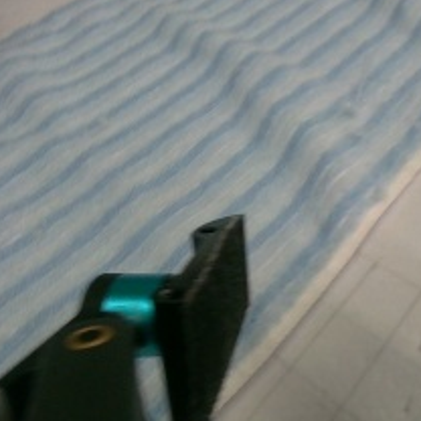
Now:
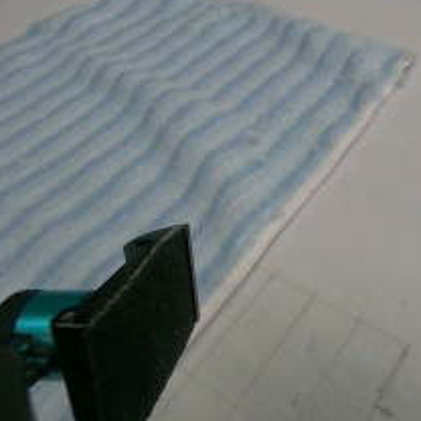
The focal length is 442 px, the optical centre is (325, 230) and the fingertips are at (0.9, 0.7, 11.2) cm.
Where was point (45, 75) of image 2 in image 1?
[123, 32]
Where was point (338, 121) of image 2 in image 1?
out of view
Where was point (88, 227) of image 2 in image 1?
[174, 196]
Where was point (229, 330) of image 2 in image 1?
[331, 322]
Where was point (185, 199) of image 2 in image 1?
[277, 172]
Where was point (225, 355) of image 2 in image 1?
[328, 348]
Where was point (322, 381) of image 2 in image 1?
out of view
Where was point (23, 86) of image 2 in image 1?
[101, 41]
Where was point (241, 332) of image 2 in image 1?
[344, 325]
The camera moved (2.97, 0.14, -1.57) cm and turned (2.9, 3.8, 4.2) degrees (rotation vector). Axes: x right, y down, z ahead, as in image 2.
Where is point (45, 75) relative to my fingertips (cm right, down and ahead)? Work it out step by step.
Match in image 1: (123, 32)
Lens distortion: small
With the camera's turn undone = (123, 32) rotated by (-2.9, -3.8, -4.2) degrees = (78, 69)
Shift in x = 78 - 45 = 33 px
Pixels from centre = 78 - 325 = -247 px
Depth = (focal length · move right - pixels from centre · move ahead) / shift = (442 · 2.97 - (-247) · (-1.57)) / 33 = (1312.74 - 387.79) / 33 = 924.95 / 33 = 28.0 cm
Right of the camera ≈ -18.0 cm
Down from the camera ≈ -9.9 cm
From the fingertips = (right, down, depth) - fingertips = (-18.0, -9.9, 28.0) - (0.9, 0.7, 11.2) = (-18.9, -10.6, 16.8) cm
Between the fingers? no
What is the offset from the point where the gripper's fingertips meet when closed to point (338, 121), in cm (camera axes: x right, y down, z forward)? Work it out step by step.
Match in image 1: out of view, so can't triangulate
Estimated depth ≈ 23.5 cm
Right of the camera = (x - centre x) · depth / focal length = (338 - 325) · 23.5 / 442 = 0.7 cm
Down from the camera = (y - centre y) · depth / focal length = (121 - 230) · 23.5 / 442 = -5.8 cm
From the fingertips = (right, down, depth) - fingertips = (0.7, -5.8, 23.5) - (0.9, 0.7, 11.2) = (-0.2, -6.5, 12.3) cm
Between the fingers? no
